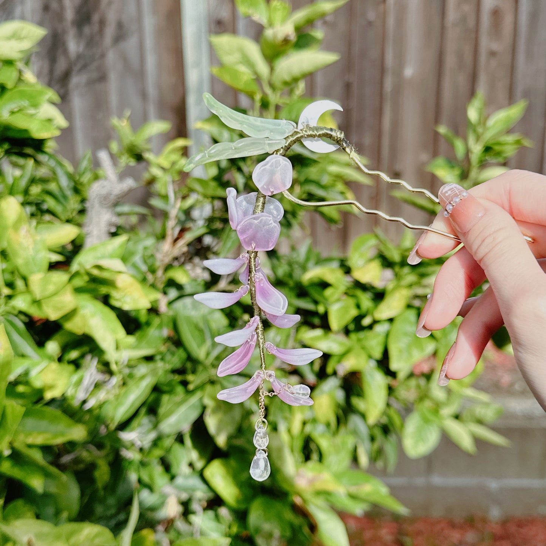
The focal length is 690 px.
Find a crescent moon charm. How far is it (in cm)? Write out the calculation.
Pixel: (313, 120)
Endpoints: (316, 152), (317, 100)
Apparent span = √((317 - 316)² + (152 - 100)²) = 52 px
Actual span ≈ 2.0 cm
Depth = focal length × actual span / apparent span = 690 × 2.0 / 52 = 26.5 cm
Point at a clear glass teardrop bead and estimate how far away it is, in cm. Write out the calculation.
Pixel: (260, 466)
Endpoints: (260, 449), (260, 481)
Apparent span = 481 - 449 = 32 px
Actual span ≈ 1.2 cm
Depth = focal length × actual span / apparent span = 690 × 1.2 / 32 = 25.9 cm
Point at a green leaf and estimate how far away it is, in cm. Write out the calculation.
Pixel: (234, 150)
Endpoints: (186, 161), (284, 141)
Apparent span = √((284 - 186)² + (161 - 141)²) = 100 px
Actual span ≈ 3.6 cm
Depth = focal length × actual span / apparent span = 690 × 3.6 / 100 = 24.8 cm
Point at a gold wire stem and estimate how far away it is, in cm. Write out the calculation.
Pixel: (354, 158)
Endpoints: (288, 136), (460, 241)
Apparent span = √((460 - 288)² + (241 - 136)²) = 202 px
Actual span ≈ 7.7 cm
Depth = focal length × actual span / apparent span = 690 × 7.7 / 202 = 26.3 cm
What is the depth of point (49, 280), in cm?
32.0
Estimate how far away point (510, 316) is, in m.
0.275
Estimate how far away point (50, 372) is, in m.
0.334
